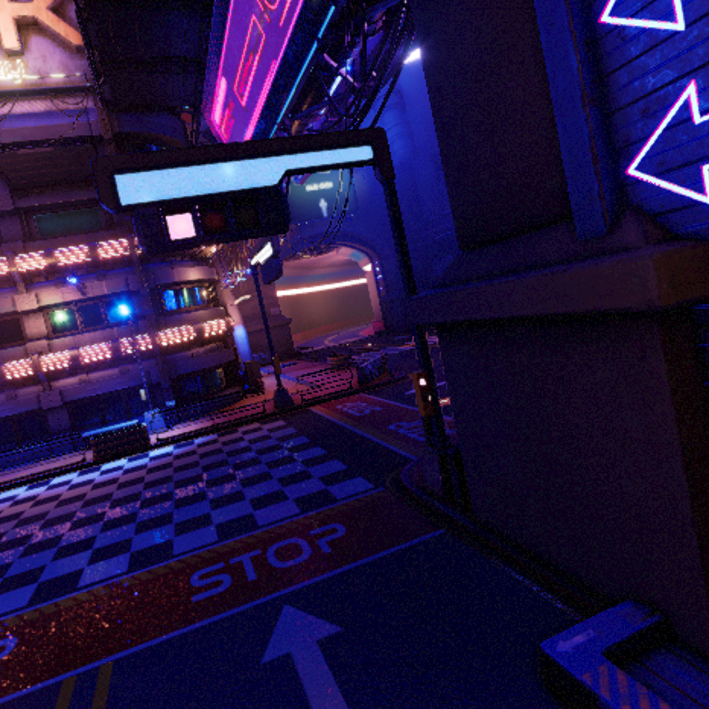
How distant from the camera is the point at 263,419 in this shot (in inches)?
857

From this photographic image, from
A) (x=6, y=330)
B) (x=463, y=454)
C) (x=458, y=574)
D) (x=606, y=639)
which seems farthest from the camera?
(x=6, y=330)

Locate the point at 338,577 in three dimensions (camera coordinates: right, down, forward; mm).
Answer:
(-283, 3571, 7961)

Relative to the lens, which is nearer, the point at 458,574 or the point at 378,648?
the point at 378,648

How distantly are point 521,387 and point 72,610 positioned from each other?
27.7ft

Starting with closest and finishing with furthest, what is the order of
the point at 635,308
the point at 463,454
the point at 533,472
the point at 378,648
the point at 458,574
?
the point at 635,308 < the point at 378,648 < the point at 533,472 < the point at 458,574 < the point at 463,454

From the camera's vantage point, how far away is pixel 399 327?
176 feet

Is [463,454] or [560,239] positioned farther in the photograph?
[463,454]

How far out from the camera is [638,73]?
4544 mm

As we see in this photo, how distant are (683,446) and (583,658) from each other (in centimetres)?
226

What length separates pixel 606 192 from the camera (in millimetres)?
4939

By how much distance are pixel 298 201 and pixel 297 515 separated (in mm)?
41766

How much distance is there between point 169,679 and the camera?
630 cm

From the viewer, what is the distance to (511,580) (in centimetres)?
710

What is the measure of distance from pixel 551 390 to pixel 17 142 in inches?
1023

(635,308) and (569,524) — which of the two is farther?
(569,524)

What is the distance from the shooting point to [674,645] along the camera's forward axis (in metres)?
5.26

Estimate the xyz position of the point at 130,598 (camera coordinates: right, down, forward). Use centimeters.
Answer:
(-397, 429, 847)

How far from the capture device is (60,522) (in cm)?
1321

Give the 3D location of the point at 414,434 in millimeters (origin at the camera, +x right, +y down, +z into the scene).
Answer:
(1763, 2383, 14938)

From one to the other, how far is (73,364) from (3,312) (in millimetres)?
3999

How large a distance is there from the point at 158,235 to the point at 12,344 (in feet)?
63.2

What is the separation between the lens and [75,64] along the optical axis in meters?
21.2
